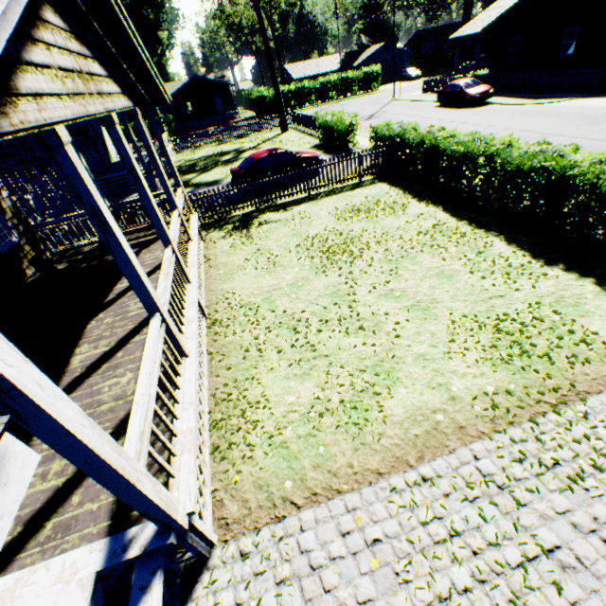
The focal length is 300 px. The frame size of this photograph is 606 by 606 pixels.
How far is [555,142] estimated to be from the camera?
13742mm

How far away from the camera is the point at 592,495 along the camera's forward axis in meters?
3.59

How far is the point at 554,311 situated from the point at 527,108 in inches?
848

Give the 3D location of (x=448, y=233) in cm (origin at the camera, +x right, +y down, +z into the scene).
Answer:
(427, -205, 891)

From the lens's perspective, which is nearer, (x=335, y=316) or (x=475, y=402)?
(x=475, y=402)

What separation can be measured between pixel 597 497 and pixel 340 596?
320 centimetres

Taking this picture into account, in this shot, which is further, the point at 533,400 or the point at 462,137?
the point at 462,137

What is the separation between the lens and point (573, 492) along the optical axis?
3.64m

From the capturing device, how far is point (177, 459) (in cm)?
363

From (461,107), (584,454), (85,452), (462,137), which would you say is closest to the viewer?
(85,452)

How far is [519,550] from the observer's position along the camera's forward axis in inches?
131

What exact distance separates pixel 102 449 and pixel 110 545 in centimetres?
165

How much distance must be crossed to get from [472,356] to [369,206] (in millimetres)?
7731

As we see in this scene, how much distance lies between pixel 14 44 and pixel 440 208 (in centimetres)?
1038

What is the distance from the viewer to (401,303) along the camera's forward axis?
689 cm

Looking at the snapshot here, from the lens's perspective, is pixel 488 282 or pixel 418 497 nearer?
pixel 418 497

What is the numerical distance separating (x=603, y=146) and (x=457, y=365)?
1401 cm

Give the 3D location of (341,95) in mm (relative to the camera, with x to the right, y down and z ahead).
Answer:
(5925, -32110, 46812)

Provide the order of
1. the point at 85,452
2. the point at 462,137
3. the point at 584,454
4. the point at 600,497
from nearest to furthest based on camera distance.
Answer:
the point at 85,452 < the point at 600,497 < the point at 584,454 < the point at 462,137

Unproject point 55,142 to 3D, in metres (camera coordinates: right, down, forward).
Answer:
(-2.53, -1.64, 3.10)

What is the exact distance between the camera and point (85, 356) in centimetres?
573

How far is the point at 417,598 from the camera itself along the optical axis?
317 centimetres

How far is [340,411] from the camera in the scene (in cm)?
502
